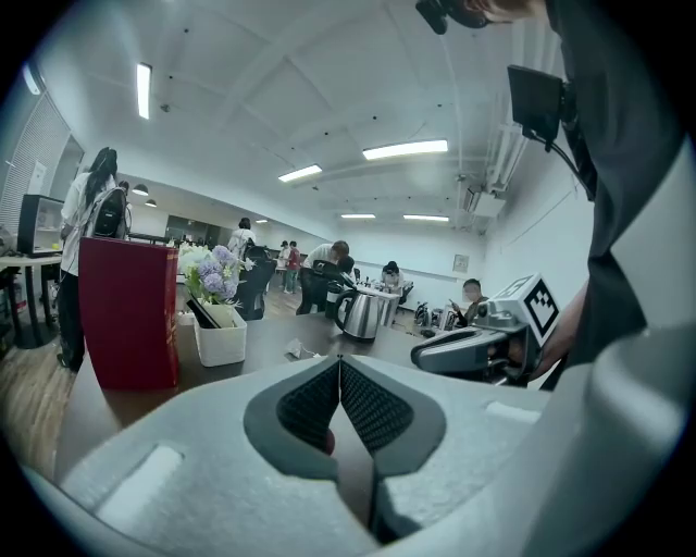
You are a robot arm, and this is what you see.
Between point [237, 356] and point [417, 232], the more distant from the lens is point [417, 232].
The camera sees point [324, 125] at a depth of 8.0 ft.
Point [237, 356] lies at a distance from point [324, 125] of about 12.1 ft.
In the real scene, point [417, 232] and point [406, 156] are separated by 9.7 ft, point to point.
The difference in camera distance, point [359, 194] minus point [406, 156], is 6.2 ft.
